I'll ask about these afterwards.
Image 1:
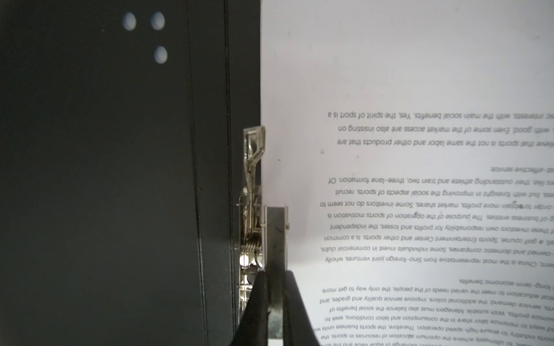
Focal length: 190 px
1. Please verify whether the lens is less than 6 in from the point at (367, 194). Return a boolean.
True
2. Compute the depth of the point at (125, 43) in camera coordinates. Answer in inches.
The depth is 3.9 in.
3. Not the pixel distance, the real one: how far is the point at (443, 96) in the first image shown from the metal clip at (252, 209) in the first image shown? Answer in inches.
They're about 4.4 in apart.
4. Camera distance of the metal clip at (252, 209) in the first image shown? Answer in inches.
It's 4.2 in away.
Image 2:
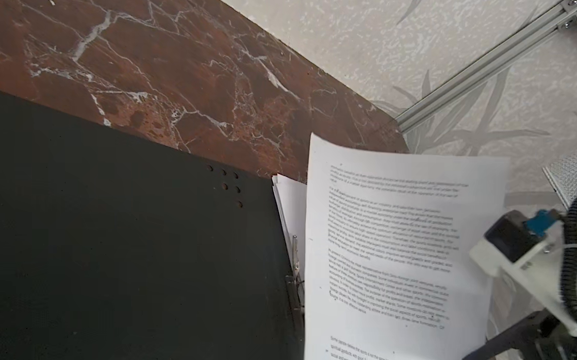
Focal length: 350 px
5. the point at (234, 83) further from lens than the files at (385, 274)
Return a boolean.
True
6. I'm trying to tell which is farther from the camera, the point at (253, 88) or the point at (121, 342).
The point at (253, 88), it's more distant.
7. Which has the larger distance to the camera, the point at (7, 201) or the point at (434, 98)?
I think the point at (434, 98).
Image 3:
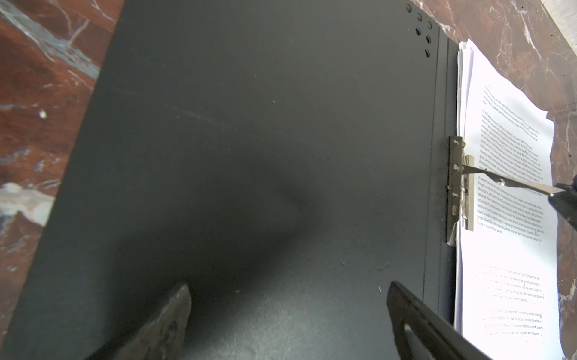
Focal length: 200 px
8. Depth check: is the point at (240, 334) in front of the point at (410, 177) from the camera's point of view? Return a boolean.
True
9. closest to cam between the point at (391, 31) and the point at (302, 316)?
The point at (302, 316) is the nearer one.
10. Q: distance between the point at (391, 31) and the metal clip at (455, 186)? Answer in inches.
Somewhere around 5.8 in.
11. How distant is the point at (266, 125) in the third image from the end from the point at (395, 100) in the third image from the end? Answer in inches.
They're about 2.6 in apart.
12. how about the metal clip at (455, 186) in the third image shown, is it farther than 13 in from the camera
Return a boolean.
False
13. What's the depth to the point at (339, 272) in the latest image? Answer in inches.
It's roughly 5.3 in from the lens.
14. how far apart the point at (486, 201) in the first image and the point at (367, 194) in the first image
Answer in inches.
roughly 2.5 in
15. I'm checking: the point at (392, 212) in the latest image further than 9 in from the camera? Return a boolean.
False
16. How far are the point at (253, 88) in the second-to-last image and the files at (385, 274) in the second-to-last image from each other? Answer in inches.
Straight line: 10.3 in.
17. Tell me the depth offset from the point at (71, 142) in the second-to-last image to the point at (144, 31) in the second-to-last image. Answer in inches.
About 4.5 in.
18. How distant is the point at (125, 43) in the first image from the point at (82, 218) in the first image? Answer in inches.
It comes to 3.8 in.
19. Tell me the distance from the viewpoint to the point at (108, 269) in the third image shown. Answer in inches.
About 3.4 in.
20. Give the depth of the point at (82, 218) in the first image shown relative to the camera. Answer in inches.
4.6 in.
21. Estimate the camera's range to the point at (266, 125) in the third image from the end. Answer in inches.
Close to 4.0 in.
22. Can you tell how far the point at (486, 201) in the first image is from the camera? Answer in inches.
It's about 4.1 in away.
